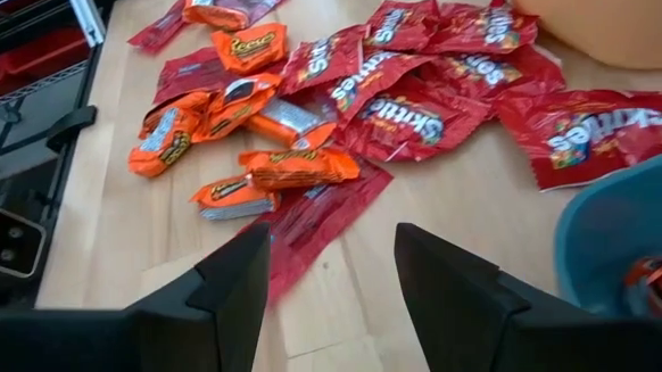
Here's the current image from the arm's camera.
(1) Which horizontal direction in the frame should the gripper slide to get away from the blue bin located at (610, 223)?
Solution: left
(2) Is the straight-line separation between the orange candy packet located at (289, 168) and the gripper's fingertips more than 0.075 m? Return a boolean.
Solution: true
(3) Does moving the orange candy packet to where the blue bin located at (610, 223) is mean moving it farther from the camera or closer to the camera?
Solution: closer
